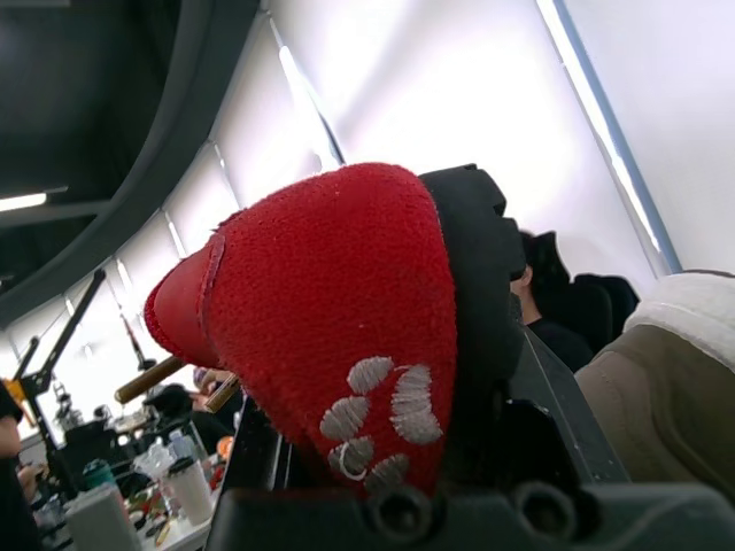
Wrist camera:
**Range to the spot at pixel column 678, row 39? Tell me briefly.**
About 92.6 cm.

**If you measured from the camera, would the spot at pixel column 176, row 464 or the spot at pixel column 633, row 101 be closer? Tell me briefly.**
Going with the spot at pixel column 633, row 101.

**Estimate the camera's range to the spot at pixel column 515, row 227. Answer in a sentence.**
The spot at pixel column 515, row 227 sits about 6.8 cm away.

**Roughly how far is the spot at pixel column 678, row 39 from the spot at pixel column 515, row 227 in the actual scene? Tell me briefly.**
Straight line: 116.6 cm.

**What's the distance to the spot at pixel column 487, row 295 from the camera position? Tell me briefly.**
Approximately 6.4 cm.

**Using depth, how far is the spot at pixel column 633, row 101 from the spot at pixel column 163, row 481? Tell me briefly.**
Close to 160.3 cm.

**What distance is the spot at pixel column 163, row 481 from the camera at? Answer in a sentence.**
That's 131.5 cm.

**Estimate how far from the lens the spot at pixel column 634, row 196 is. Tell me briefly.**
Roughly 102.6 cm.

